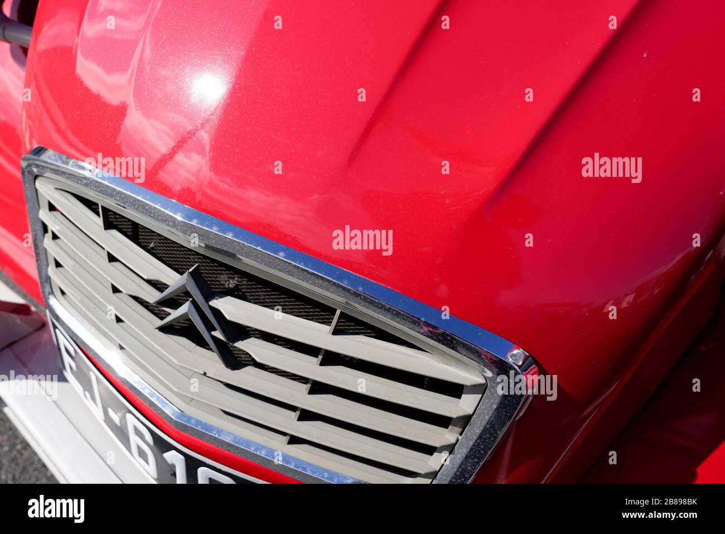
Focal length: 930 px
From one end to the other, the chrome grille trim is roughly 42.6 centimeters.
The picture puts the car grille at a depth of 80.1 centimeters.
